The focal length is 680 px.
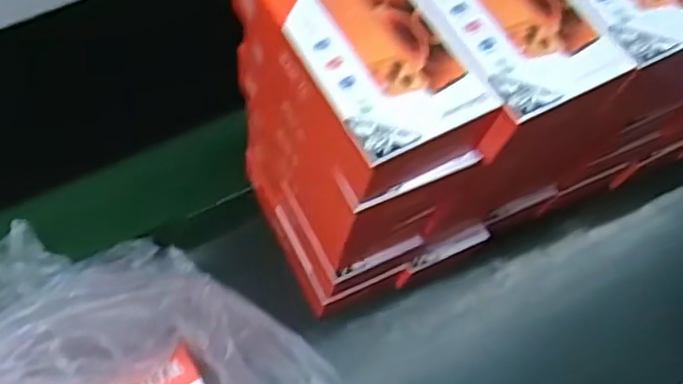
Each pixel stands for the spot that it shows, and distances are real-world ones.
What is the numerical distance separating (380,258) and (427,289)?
166 millimetres

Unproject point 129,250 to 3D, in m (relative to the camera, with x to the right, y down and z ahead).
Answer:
(-0.219, 0.061, 0.675)

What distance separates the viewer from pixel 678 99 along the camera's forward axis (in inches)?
25.30

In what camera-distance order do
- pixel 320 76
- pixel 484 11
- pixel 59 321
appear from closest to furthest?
pixel 320 76, pixel 484 11, pixel 59 321

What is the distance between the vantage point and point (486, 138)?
1.502ft

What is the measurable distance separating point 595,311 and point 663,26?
17.80 inches

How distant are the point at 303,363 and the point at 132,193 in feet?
1.080

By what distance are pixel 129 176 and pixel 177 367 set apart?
0.299 meters

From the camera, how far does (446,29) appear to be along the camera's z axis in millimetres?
444

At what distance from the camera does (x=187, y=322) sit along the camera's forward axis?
0.566 metres

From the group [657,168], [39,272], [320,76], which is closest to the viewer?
[320,76]

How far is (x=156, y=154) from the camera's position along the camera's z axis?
810 mm

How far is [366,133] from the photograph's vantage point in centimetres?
40.2

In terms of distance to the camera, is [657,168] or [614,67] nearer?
[614,67]

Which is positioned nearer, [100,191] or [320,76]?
[320,76]

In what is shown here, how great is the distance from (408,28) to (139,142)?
0.467 meters

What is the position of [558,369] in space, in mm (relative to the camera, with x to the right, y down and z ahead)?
(247, 207, 824)

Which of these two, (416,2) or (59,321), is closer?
(416,2)

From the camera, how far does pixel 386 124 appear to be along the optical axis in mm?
407

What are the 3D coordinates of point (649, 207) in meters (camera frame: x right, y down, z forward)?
(0.378, 0.020, 0.905)

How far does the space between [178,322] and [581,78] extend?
358 millimetres

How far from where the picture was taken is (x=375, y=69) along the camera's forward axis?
1.384ft

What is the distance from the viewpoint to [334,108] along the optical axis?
406mm
